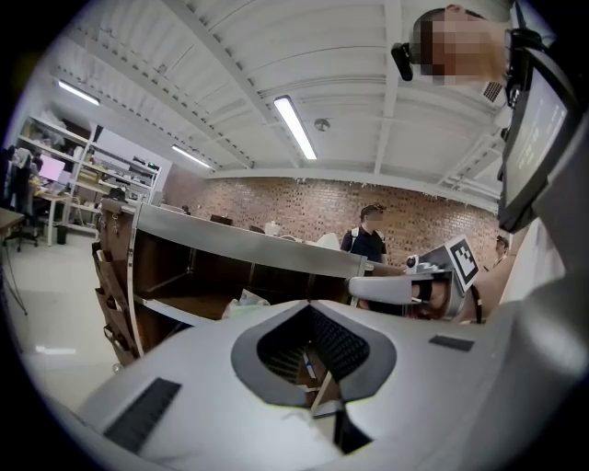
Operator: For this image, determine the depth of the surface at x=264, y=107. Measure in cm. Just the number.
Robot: 148
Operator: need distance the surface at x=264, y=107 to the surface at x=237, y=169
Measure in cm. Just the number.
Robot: 211
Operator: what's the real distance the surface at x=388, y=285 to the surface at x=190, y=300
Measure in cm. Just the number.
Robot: 61
